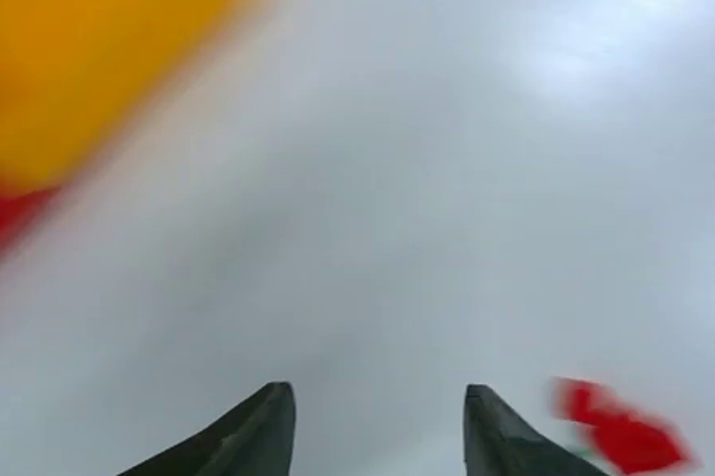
(1) What's the lateral misalignment of the yellow bin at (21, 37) relative to the jaws?
Solution: 14.8 cm to the left
(2) depth from camera for the yellow bin
Solution: 25.3 cm
